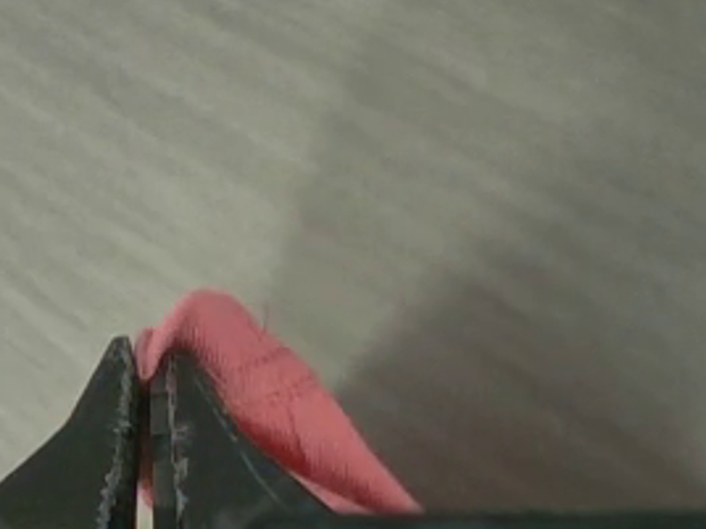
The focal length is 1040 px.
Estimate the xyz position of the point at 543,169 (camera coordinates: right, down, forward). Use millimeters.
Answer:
(49, -25, 286)

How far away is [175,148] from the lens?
0.309 metres

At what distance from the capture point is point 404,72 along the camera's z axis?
0.956 feet

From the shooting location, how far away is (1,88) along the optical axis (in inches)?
12.65

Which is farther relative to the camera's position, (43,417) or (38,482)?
(43,417)

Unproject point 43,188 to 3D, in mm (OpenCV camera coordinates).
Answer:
(-99, -24, 321)

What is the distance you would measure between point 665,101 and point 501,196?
0.152 ft

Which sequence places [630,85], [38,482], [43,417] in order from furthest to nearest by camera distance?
[43,417]
[630,85]
[38,482]

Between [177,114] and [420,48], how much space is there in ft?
0.243

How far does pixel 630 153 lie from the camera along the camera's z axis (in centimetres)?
28.0

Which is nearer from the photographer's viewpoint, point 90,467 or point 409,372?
point 90,467

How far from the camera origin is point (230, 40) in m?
0.302

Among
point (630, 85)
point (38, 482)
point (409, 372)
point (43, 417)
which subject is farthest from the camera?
point (43, 417)

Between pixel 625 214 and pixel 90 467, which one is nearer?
pixel 90 467

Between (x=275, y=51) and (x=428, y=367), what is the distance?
10.0cm

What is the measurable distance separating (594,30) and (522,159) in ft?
0.122

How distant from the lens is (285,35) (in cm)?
29.8

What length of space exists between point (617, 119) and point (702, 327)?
5.7cm

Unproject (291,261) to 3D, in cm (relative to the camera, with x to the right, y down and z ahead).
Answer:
(-1.9, -0.1, 30.4)

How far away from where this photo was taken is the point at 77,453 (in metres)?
0.100

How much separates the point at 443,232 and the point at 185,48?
9.4 cm

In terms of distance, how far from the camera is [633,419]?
28.7 centimetres

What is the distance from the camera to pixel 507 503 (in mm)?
296
